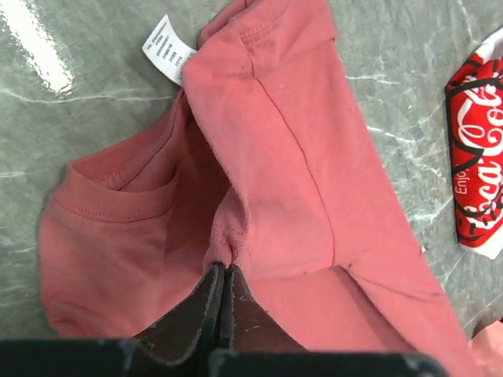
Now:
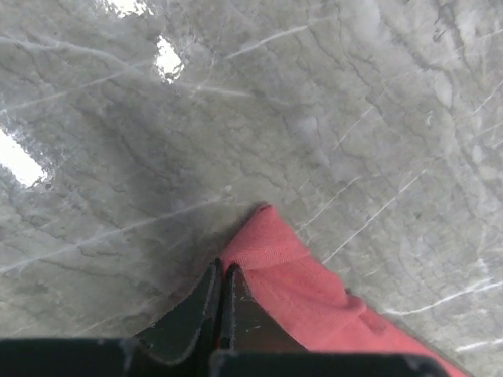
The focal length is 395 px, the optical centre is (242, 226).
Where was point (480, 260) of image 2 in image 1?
[380, 57]
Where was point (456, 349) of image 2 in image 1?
[367, 126]
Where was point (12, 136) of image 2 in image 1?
out of view
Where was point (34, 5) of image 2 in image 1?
out of view
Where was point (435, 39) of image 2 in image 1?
out of view
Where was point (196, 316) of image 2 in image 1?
on the gripper
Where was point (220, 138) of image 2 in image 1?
out of view
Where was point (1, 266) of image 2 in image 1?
out of view
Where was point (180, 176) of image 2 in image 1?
out of view
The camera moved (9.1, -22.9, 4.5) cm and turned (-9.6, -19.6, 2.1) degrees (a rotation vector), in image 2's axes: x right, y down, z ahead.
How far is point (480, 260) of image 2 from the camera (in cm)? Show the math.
Same point in image 1: (380, 57)
Lens distortion: small
Corrected for the turn = (380, 57) rotated by (9.6, 19.6, -2.1) degrees = (578, -90)
Disparity in y = -90 - 260 = -350 px
Pixels from centre = -90 - 226 = -316 px
Depth = (focal length * move down - pixels from centre * move ahead) / disparity = (395 * (-22.9) - (-316) * 4.5) / (-350) = (-9045.5 - (-1422)) / (-350) = -7623.5 / (-350) = 21.8 cm
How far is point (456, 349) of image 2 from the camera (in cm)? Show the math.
Same point in image 1: (367, 126)
Lens distortion: small
Corrected for the turn = (367, 126) rotated by (9.6, 19.6, -2.1) degrees = (551, 13)
Disparity in y = 13 - 349 = -336 px
Pixels from centre = 13 - 226 = -213 px
Depth = (focal length * move down - pixels from centre * move ahead) / disparity = (395 * (-22.9) - (-213) * 4.5) / (-336) = (-9045.5 - (-958.5)) / (-336) = -8087 / (-336) = 24.1 cm
